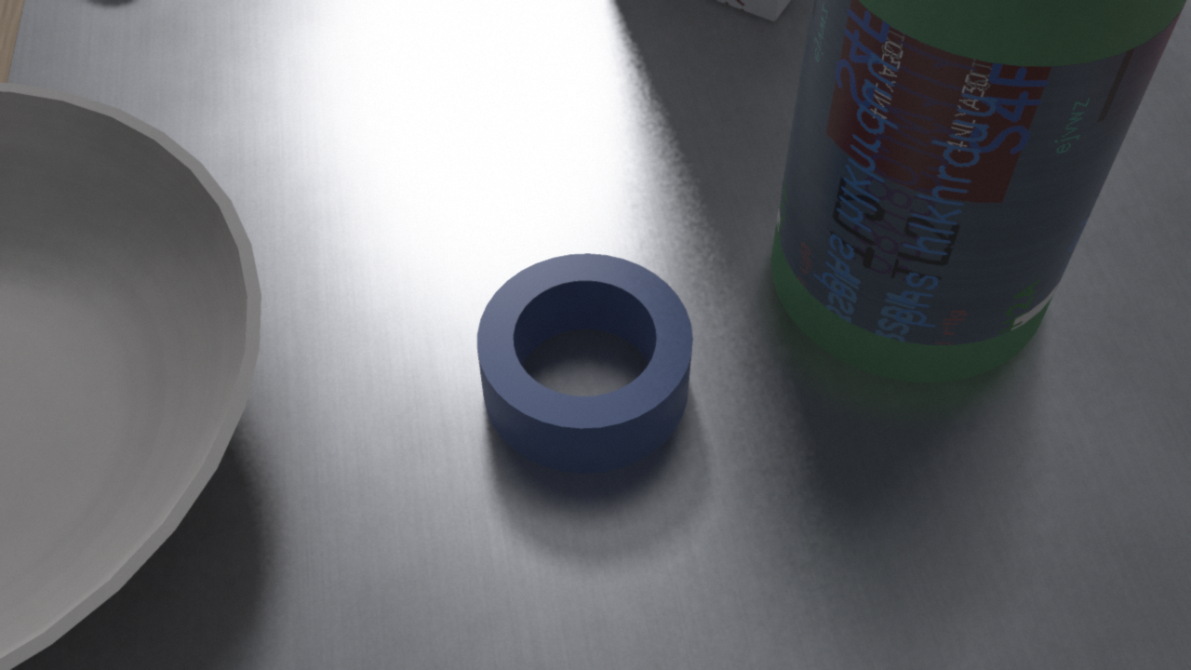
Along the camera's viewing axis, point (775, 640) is 11 in out.
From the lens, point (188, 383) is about 12 in away.
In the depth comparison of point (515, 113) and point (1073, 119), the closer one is point (1073, 119).
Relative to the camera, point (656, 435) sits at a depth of 12 in.
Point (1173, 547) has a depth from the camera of 11 in.
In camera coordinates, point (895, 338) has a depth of 12 in.
